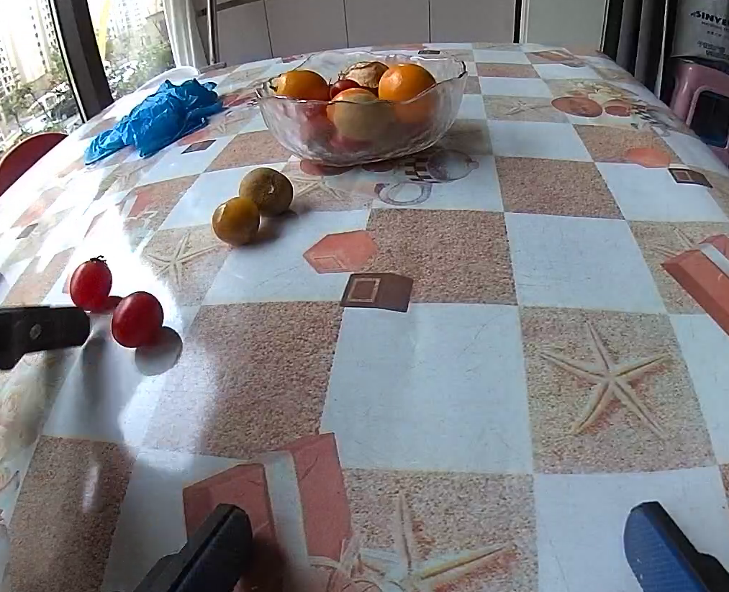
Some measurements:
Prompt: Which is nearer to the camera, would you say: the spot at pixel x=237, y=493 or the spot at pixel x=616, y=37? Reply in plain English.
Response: I'd say the spot at pixel x=237, y=493.

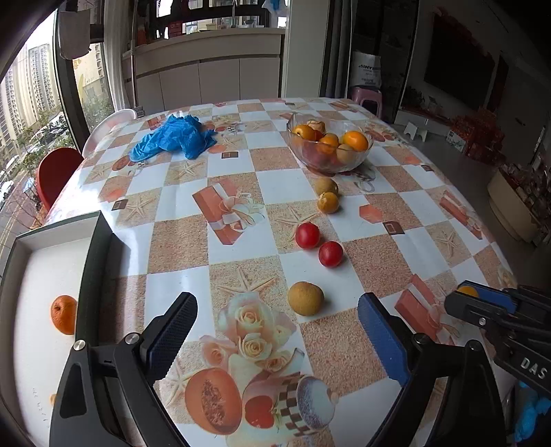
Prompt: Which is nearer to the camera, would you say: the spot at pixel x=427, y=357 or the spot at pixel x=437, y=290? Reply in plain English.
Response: I'd say the spot at pixel x=427, y=357.

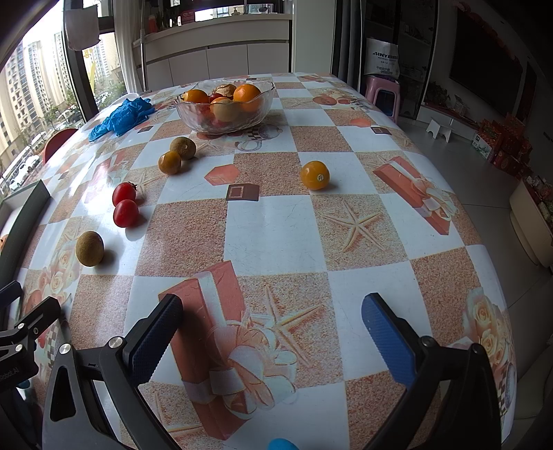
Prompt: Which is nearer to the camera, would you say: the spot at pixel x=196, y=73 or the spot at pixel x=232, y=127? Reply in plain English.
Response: I'd say the spot at pixel x=232, y=127.

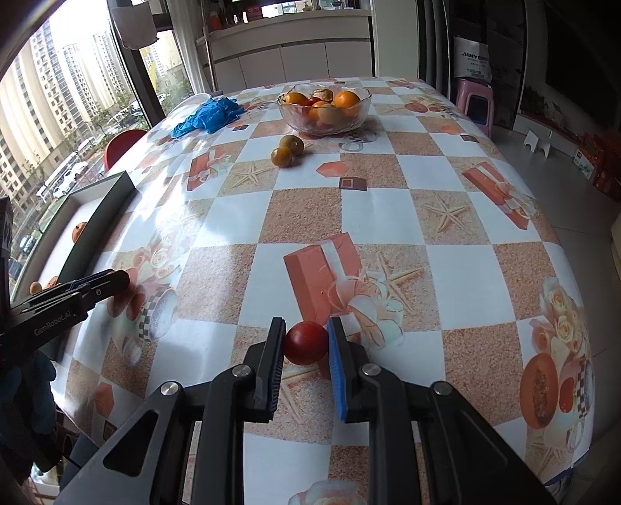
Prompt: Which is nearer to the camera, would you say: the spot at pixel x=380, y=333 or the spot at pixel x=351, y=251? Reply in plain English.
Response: I'd say the spot at pixel x=380, y=333.

